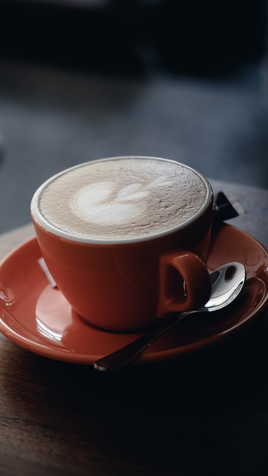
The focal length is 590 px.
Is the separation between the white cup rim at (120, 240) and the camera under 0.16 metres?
nope
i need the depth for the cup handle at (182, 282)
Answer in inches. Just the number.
12.6
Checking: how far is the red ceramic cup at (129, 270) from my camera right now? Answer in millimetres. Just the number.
305
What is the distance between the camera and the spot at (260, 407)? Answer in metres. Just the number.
0.286
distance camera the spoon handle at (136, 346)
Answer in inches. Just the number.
11.7
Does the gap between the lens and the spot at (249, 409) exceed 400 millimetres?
nope
